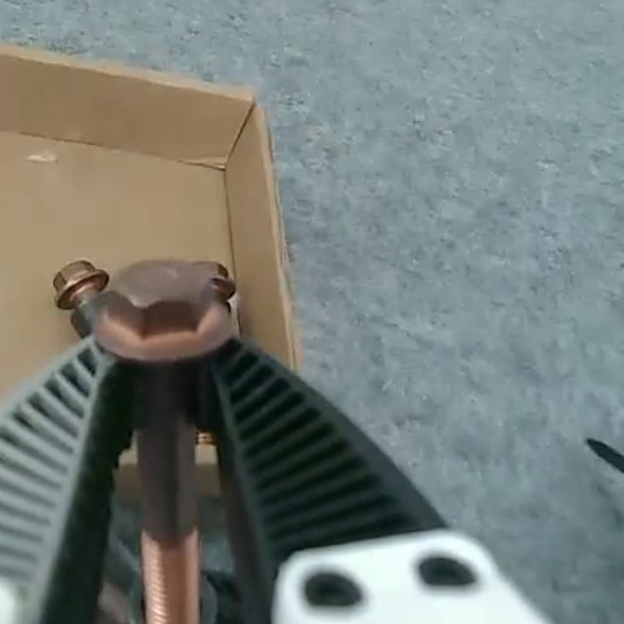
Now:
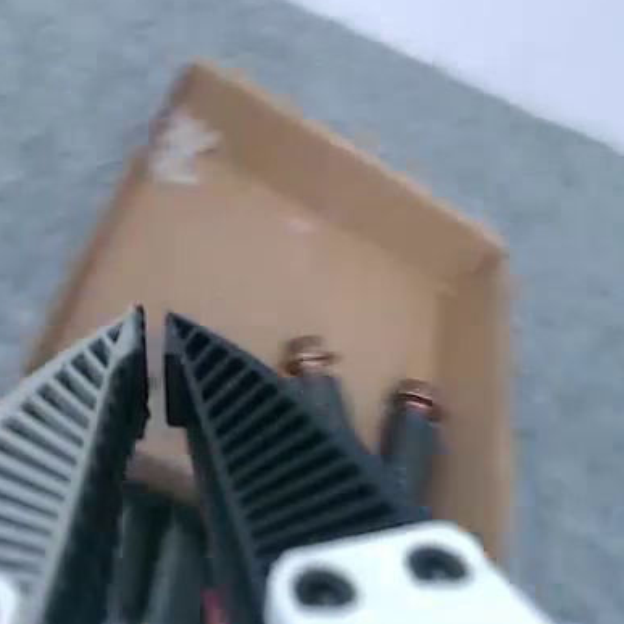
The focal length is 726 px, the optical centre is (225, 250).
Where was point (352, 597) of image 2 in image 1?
on the gripper
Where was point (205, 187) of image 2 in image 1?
out of view
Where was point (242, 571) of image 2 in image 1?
on the gripper
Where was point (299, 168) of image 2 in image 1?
[18, 100]
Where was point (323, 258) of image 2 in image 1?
[81, 179]
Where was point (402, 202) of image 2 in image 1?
[132, 96]
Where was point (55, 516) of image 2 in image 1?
on the gripper
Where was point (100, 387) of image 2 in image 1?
on the gripper
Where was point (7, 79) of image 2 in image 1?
out of view
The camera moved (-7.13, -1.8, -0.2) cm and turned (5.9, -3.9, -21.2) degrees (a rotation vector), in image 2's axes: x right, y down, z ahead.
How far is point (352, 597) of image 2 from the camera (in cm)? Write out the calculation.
Same point in image 1: it moves with the camera, so can't triangulate
Estimated depth ≈ 7.1 cm
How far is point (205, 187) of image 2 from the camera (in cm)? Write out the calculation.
Same point in image 1: out of view, so can't triangulate
Estimated depth ≈ 29.7 cm
